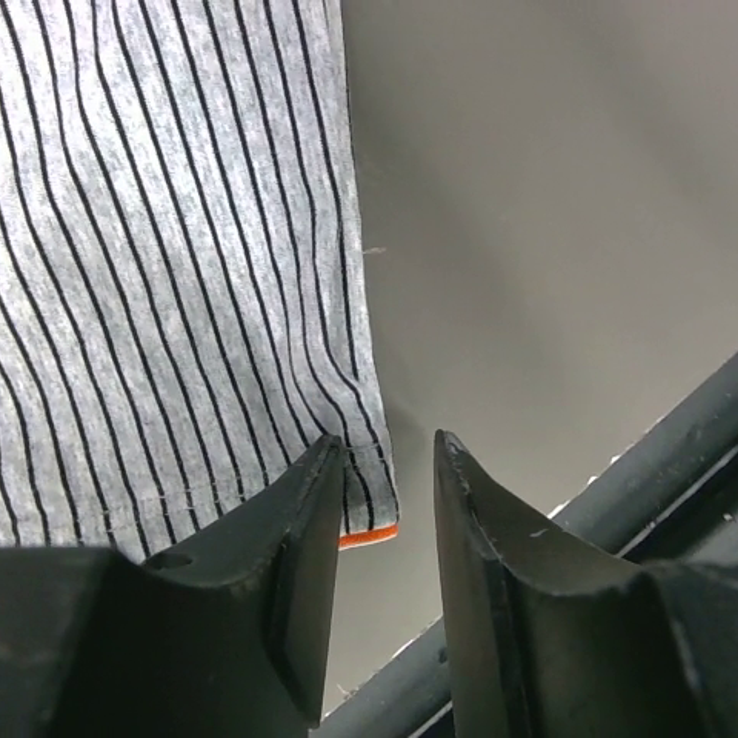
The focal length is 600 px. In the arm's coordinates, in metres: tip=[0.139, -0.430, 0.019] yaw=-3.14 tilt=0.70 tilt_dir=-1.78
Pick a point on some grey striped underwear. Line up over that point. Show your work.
Grey striped underwear: at (125, 329)
Going straight down, the gripper lands at: (381, 439)
Gap right in the image ≈ -0.061 m
Gap up in the image ≈ 0.030 m
Image right, in the arm's axes = (cos(yaw), sin(yaw)) = (cos(-3.14), sin(-3.14)) = (-1.000, -0.002)
Image up, in the arm's axes = (-sin(yaw), cos(yaw)) = (0.002, -1.000)
Move = gap right · image right + gap up · image up = -0.061 · (-1.000, -0.002) + 0.030 · (0.002, -1.000) = (0.061, -0.030) m
New position = tip + move = (0.139, -0.430) + (0.061, -0.030) = (0.200, -0.460) m
Distance to move = √(0.061² + (-0.030)²) = 0.068 m
Lined up before moving (within 0.02 m)? 0.068 ≥ 0.02, so no
